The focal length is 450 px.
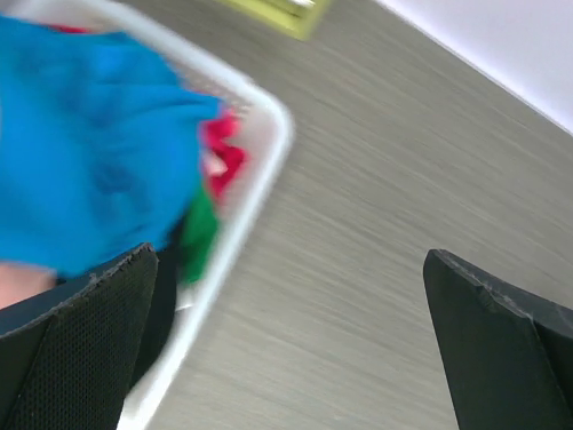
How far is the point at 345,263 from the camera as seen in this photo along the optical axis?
54.9 cm

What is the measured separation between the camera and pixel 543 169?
2.176 ft

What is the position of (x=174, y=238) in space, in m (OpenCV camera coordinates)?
(-0.087, 0.018, 0.354)

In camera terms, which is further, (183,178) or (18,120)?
(183,178)

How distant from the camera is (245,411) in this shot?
490 millimetres

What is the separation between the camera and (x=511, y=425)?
91mm

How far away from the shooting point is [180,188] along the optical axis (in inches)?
12.79

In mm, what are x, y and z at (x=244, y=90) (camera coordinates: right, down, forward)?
(-41, -121, 437)

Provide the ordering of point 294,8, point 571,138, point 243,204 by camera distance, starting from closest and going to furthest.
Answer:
point 243,204 → point 294,8 → point 571,138

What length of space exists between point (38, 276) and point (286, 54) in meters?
0.409

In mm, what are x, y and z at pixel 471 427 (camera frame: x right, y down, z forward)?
(46, 53, 112)

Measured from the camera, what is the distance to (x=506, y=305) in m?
0.092

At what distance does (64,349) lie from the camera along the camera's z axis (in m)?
0.092

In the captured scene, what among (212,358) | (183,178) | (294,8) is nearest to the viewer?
(183,178)

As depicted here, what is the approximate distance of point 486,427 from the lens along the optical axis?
102 mm

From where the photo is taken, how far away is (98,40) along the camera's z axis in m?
0.332

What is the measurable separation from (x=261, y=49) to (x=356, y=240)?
270mm

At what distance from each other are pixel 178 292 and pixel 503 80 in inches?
22.78

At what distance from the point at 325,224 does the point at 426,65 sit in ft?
0.943

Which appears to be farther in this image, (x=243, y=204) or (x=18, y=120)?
(x=243, y=204)

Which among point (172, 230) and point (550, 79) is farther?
point (550, 79)

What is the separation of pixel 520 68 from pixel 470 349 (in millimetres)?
654

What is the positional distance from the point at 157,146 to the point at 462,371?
0.259 meters
